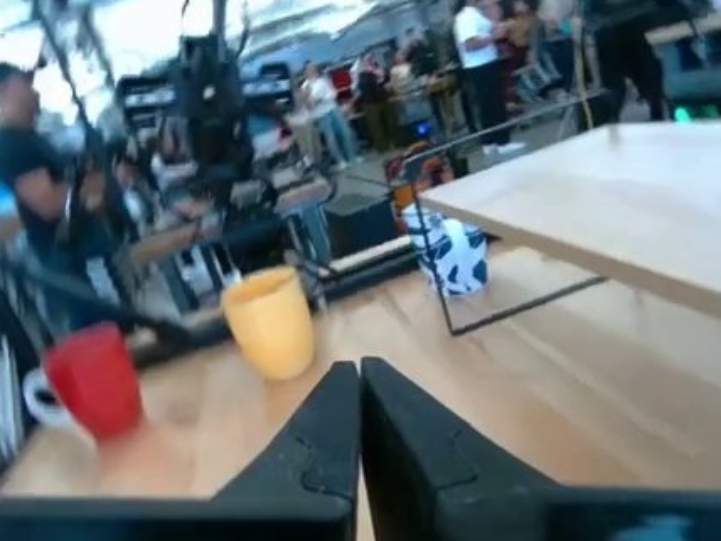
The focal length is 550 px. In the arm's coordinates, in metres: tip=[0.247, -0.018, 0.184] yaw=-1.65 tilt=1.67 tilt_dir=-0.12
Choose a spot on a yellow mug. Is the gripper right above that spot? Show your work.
Yellow mug: at (263, 304)
Going straight down, the gripper lands: below the picture
Gap right in the picture ≈ -0.086 m
Gap up in the picture ≈ 0.431 m
Picture right, in the arm's axes = (cos(yaw), sin(yaw)) = (cos(-1.65), sin(-1.65)) = (-0.079, -0.997)
Picture up, in the arm's axes = (-sin(yaw), cos(yaw)) = (0.997, -0.079)
Move = gap right × picture right + gap up × picture up = -0.086 × (-0.079, -0.997) + 0.431 × (0.997, -0.079) = (0.437, 0.052) m
Target = tip + move = (0.247, -0.018) + (0.437, 0.052) = (0.684, 0.034) m
Length of the move = √(0.437² + 0.052²) = 0.440 m
Lined up (within 0.02 m)? 0.440 ≥ 0.02, so no
